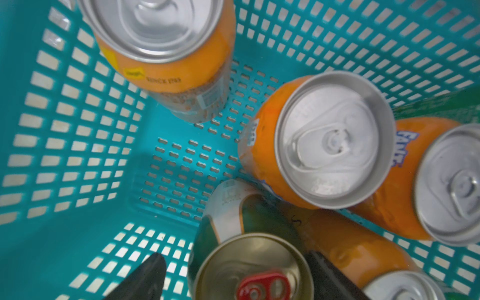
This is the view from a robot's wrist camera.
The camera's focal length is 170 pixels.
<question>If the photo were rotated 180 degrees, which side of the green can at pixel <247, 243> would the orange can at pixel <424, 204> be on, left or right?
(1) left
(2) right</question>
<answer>(1)</answer>
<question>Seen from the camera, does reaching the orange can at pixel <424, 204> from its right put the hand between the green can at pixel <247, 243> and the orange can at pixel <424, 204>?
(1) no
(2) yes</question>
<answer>(1)</answer>
